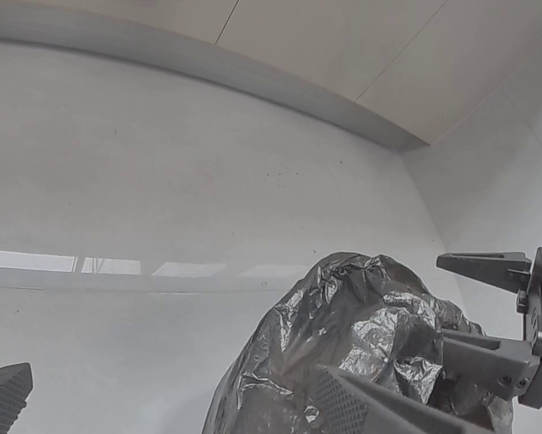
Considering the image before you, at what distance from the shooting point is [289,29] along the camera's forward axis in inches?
20.20

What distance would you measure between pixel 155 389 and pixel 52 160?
0.313 meters

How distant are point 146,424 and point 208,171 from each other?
1.200 feet

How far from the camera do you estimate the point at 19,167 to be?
28.3 centimetres

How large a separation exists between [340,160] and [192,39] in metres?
0.451

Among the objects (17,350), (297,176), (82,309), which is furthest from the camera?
(297,176)

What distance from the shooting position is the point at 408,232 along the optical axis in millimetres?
818

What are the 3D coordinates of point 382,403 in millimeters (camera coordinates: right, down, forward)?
(34, 50, 78)

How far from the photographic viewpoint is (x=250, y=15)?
1.525 ft

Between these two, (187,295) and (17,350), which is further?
(187,295)

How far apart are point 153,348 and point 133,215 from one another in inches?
6.62

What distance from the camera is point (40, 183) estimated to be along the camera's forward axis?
293 millimetres

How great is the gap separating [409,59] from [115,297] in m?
0.753

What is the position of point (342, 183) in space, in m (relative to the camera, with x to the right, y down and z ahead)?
(0.165, -0.075, 0.714)

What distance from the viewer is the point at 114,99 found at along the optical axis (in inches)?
17.07

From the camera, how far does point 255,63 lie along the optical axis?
1.895 ft

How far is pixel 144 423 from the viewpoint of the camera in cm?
24.8

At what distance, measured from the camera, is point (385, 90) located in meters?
0.723

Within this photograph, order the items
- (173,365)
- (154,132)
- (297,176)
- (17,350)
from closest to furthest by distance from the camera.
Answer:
(17,350) < (173,365) < (154,132) < (297,176)

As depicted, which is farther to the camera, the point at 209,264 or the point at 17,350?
the point at 209,264

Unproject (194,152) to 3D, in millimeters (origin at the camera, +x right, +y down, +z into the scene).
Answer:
(-121, -107, 479)

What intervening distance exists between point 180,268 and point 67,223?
151mm

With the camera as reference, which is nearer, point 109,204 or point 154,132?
point 109,204
